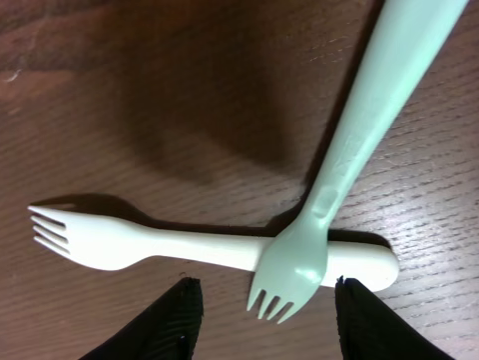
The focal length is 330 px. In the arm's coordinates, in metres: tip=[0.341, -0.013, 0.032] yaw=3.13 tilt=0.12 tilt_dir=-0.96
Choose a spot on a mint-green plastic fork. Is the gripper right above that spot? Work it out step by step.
Mint-green plastic fork: pixel (416, 21)
Going straight down, the gripper lands at: (269, 224)
Gap right in the picture: about 0.045 m
Gap up in the picture: about 0.077 m
Picture right, in the arm's axes = (cos(yaw), sin(yaw)) = (cos(3.13), sin(3.13)) = (-1.000, 0.012)
Picture up, in the arm's axes = (-sin(yaw), cos(yaw)) = (-0.012, -1.000)
Move = gap right * picture right + gap up * picture up = 0.045 * (-1.000, 0.012) + 0.077 * (-0.012, -1.000) = (-0.046, -0.076) m
Target = tip + move = (0.341, -0.013) + (-0.046, -0.076) = (0.295, -0.089) m
Length of the move = sqrt((-0.046)^2 + (-0.076)^2) = 0.089 m
Lined up (within 0.02 m)? 0.089 >= 0.02, so no
